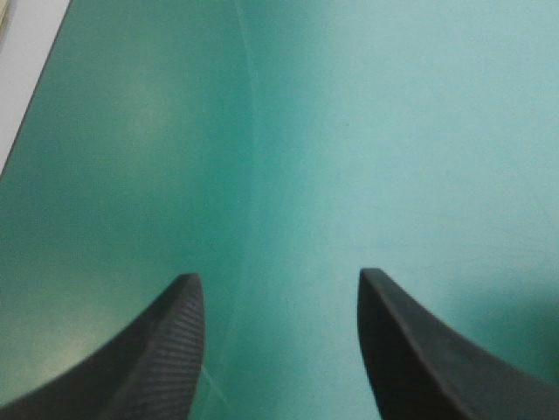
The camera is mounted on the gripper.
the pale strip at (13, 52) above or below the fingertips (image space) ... above
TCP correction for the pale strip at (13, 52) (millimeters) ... left: 226; up: 48
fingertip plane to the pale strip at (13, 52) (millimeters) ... 295
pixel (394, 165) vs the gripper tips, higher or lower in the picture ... higher
